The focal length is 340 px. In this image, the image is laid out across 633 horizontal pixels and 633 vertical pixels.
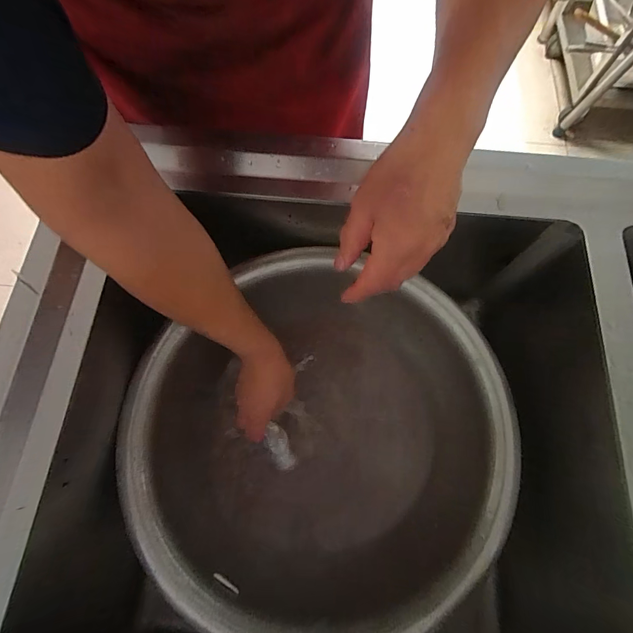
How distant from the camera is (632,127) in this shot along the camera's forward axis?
135.9 centimetres

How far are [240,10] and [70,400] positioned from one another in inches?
16.78

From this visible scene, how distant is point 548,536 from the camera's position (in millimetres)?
392

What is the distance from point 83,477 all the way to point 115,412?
0.238 feet

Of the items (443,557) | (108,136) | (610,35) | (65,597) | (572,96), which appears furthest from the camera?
(572,96)

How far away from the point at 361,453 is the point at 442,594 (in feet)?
0.601

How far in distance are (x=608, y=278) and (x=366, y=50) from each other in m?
0.432

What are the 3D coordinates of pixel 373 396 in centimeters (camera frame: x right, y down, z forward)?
(8.8, 12.6, 51.7)

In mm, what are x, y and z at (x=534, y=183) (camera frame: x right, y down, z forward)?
(1051, -630, 1645)

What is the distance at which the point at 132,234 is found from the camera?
283mm

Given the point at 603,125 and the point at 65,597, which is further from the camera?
the point at 603,125

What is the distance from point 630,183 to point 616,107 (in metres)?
0.322

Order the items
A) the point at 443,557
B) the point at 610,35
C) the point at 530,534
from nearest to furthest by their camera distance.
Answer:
the point at 443,557 → the point at 530,534 → the point at 610,35

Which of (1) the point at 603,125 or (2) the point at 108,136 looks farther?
(1) the point at 603,125

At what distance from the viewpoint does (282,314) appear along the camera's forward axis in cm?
56.6

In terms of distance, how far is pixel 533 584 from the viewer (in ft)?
1.323

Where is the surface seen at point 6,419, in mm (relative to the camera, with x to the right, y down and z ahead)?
(-271, 92, 299)

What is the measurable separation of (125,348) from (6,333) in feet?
0.334

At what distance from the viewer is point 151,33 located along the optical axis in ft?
1.170

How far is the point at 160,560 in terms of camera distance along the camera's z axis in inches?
13.85

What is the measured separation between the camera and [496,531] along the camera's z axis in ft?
1.171

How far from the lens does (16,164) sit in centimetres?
23.4

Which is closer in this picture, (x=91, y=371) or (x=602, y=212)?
(x=91, y=371)
